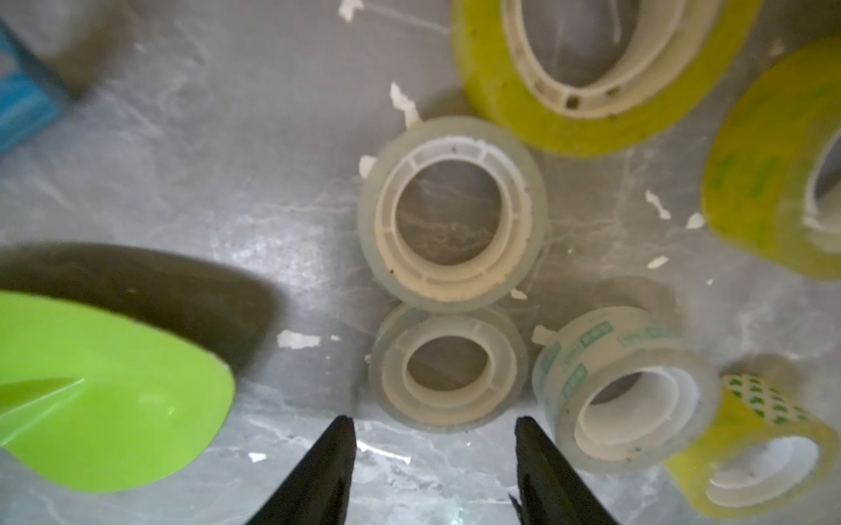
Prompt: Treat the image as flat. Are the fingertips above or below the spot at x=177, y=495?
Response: above

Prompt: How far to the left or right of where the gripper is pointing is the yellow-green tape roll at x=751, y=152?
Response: right 2.8 inches

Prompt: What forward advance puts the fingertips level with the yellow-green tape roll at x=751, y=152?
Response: 0.3 inches

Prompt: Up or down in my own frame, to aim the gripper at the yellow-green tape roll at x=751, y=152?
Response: up

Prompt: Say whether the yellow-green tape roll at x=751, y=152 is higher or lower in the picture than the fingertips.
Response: higher

